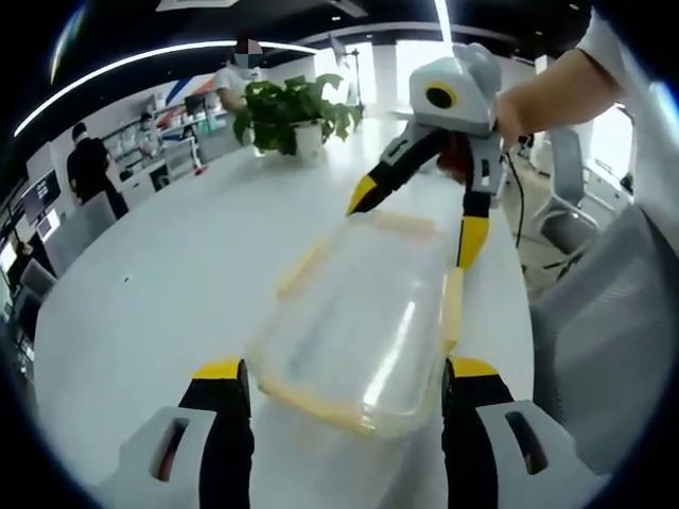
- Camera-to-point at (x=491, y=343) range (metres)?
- 0.170 m.
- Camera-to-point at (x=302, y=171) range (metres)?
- 0.557 m.
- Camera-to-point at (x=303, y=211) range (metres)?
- 0.380 m.
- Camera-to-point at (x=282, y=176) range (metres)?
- 0.540 m.
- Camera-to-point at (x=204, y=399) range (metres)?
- 0.063 m.
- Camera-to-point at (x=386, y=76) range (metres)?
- 3.916 m.
